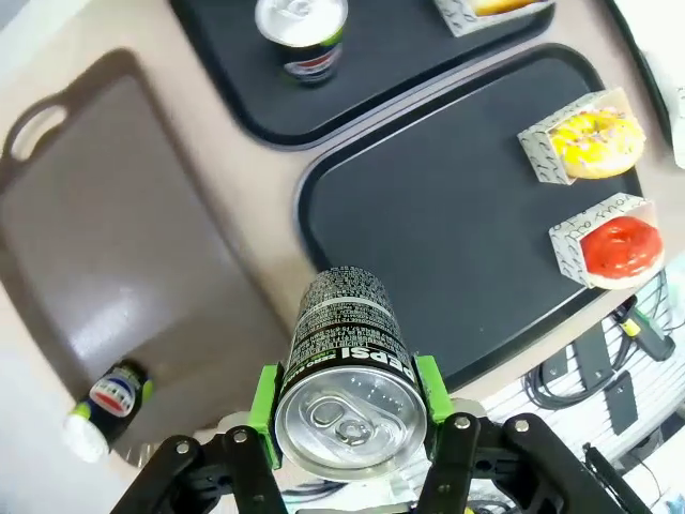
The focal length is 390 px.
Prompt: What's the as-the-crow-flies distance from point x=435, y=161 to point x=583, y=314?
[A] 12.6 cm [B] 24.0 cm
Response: [B] 24.0 cm

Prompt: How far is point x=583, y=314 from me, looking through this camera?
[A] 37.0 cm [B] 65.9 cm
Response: [A] 37.0 cm

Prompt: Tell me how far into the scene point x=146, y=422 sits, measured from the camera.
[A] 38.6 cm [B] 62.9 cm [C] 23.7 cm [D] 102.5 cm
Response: [A] 38.6 cm

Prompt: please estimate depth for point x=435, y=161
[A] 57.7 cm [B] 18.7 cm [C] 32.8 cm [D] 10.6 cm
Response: [C] 32.8 cm

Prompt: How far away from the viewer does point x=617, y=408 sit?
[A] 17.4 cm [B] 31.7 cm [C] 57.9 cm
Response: [C] 57.9 cm

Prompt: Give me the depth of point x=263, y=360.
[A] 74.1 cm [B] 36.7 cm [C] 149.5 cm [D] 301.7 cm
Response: [B] 36.7 cm

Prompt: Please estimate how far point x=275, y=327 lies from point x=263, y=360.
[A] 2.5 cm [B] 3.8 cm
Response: [B] 3.8 cm

